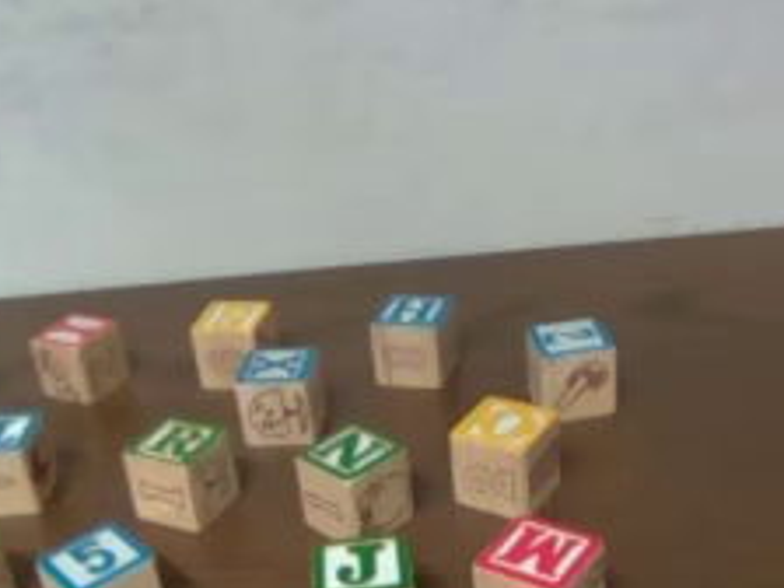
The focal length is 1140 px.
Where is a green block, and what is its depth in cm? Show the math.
Location: (362, 568)
Edge pixels: (315, 575), (412, 561)
Size in pixels = √((412 - 315)² + (575 - 561)²) = 98 px
True size ≈ 2.9 cm
Distance = focal length × true size / size in pixels = 1140 × 2.9 / 98 = 33.7 cm
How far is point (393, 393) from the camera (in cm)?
49.1
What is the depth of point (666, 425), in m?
0.443
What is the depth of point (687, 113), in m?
0.561
